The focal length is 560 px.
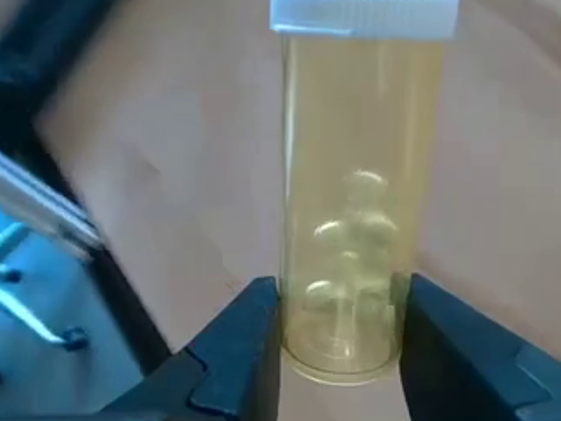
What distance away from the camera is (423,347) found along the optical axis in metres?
0.085

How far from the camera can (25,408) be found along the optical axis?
5.238 feet

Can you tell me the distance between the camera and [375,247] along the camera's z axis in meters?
0.093

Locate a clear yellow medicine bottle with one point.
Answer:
(356, 187)

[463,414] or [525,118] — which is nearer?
[463,414]

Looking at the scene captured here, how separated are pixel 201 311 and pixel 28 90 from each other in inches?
7.63

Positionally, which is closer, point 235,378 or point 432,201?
point 235,378

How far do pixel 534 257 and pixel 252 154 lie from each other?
13.7 cm

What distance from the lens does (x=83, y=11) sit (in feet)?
1.151

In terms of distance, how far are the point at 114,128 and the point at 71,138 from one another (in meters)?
0.038

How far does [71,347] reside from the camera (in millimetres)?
1497

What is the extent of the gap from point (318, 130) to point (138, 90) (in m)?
0.261

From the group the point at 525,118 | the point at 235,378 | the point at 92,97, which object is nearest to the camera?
the point at 235,378

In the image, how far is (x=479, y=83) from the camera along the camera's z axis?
22.0 centimetres

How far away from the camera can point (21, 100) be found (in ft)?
1.174

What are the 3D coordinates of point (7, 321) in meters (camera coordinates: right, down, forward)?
(-0.825, 0.337, 1.703)

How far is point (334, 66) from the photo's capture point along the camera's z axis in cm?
8.5

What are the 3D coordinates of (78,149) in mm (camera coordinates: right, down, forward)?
(-125, -38, 347)
